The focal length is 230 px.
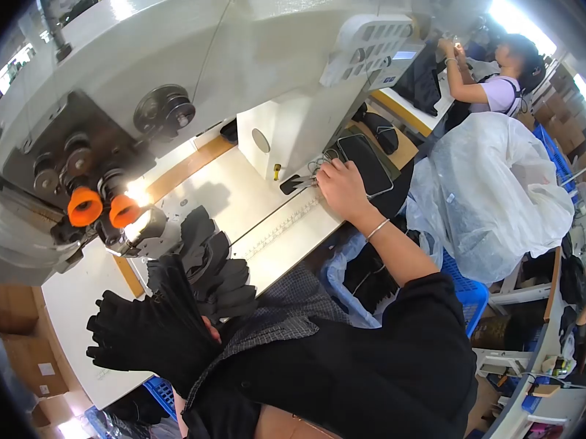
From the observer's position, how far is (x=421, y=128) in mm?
642

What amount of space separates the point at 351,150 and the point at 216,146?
0.316m

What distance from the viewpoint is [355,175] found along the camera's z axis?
1.391 ft

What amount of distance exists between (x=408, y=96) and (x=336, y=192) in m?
0.507

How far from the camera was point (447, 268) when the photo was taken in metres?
0.724

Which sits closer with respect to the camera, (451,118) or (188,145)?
(188,145)

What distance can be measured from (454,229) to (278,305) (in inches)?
22.09

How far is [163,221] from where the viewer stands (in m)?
0.300

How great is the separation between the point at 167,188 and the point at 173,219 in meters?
0.077

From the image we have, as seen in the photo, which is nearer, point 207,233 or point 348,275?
point 207,233

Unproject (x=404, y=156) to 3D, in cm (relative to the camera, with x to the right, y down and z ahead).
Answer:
(29.9, -17.1, 53.8)

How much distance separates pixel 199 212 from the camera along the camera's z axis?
423mm

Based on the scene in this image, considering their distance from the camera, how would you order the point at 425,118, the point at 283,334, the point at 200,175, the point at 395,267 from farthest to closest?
the point at 425,118, the point at 200,175, the point at 395,267, the point at 283,334

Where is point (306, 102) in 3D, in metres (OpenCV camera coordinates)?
(0.014, -0.136, 0.237)

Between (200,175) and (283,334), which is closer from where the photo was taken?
(283,334)

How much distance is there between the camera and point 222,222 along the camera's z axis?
0.445m

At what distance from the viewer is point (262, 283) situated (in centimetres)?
42.2

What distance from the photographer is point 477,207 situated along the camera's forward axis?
0.499m

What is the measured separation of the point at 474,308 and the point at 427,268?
60.3 centimetres

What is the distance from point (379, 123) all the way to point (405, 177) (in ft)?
0.568

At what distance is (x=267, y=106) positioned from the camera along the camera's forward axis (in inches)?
10.42

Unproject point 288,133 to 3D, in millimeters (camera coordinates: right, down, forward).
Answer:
(-7, -123, 306)

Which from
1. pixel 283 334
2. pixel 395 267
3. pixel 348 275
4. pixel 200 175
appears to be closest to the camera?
pixel 283 334
